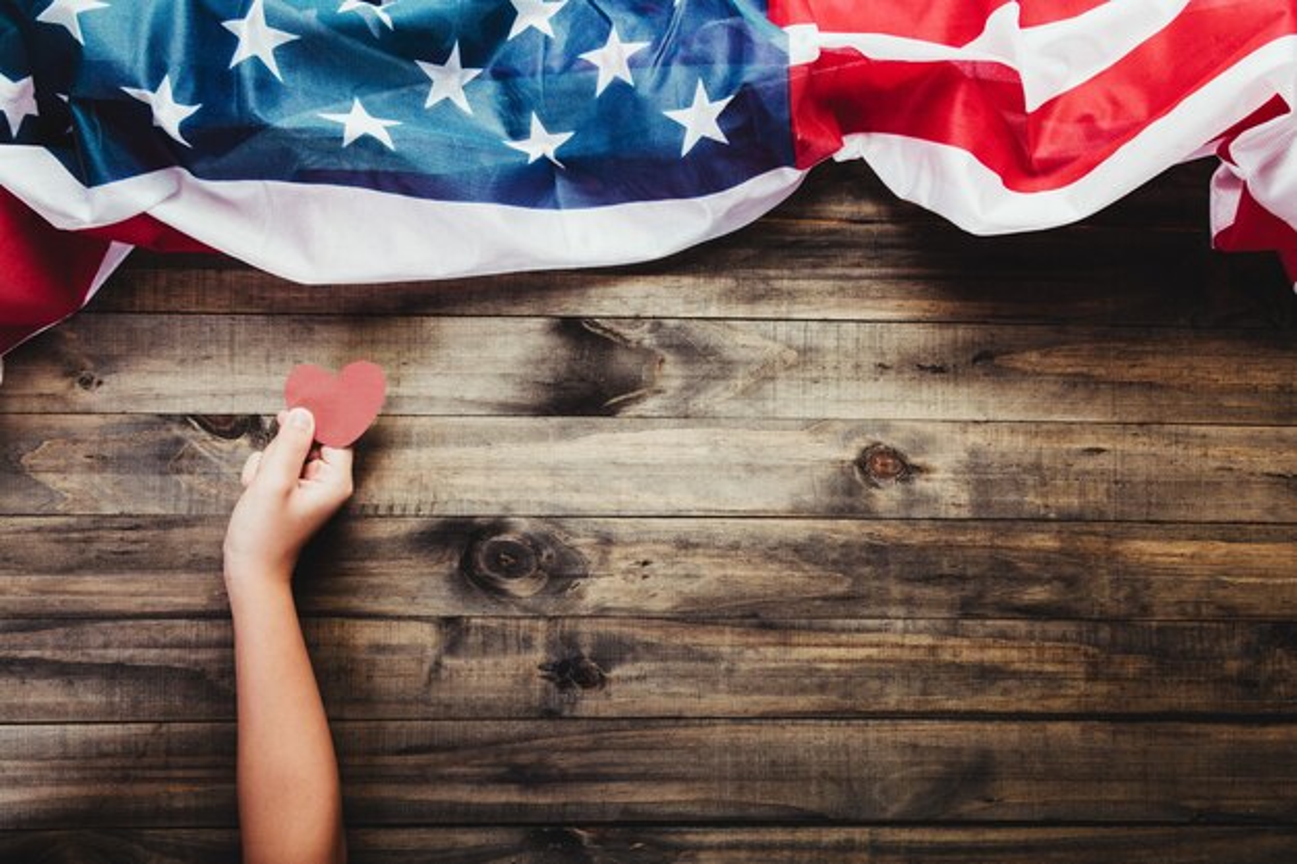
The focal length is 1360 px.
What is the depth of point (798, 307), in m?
0.90
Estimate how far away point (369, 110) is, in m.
0.83
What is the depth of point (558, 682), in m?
0.90
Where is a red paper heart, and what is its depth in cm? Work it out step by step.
Position in the image: (338, 398)
Endpoints: (284, 394), (382, 402)
Apparent size = √((382 - 284)² + (402 - 394)²) = 98 px
Actual size ≈ 6.3 cm
Depth = focal length × actual size / apparent size = 1360 × 6.3 / 98 = 87.4 cm
